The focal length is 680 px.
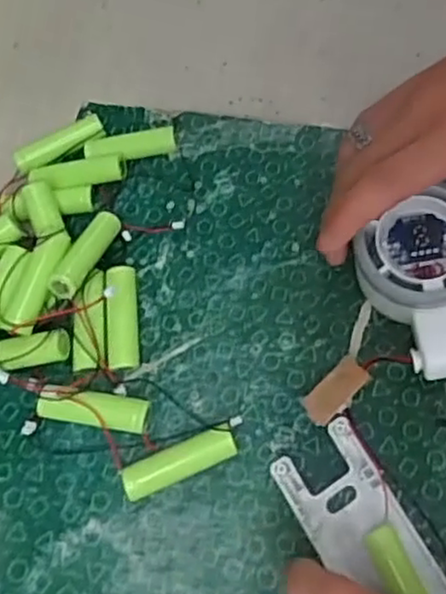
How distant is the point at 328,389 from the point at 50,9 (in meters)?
0.280

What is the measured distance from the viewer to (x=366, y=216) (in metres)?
0.276

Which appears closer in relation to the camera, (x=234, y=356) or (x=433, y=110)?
(x=433, y=110)

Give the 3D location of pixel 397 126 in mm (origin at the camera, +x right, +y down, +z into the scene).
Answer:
(77, -75, 286)

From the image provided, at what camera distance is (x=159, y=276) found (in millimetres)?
357

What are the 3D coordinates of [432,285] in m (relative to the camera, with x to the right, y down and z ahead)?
(0.089, -0.006, 0.286)

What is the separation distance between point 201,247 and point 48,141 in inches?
3.98

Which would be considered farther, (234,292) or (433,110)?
(234,292)

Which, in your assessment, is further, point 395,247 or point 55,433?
point 55,433

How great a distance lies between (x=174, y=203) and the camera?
1.205 feet

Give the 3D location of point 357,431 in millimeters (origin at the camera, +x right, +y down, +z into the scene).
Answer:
(61, 58, 319)

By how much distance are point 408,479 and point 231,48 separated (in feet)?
0.826

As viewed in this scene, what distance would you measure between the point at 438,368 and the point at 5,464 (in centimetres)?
19.6

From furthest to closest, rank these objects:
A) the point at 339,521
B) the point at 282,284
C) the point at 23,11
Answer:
the point at 23,11, the point at 282,284, the point at 339,521

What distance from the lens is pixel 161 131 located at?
36.4 centimetres

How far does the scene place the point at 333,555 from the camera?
308 mm

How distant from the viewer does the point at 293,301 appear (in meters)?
0.345

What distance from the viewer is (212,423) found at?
33.4 centimetres

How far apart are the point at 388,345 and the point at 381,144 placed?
0.326 ft

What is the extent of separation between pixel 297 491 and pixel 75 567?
3.82 inches

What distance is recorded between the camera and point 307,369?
0.334 m

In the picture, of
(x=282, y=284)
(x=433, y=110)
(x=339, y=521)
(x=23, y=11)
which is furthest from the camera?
(x=23, y=11)

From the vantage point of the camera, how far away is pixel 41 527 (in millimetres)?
329
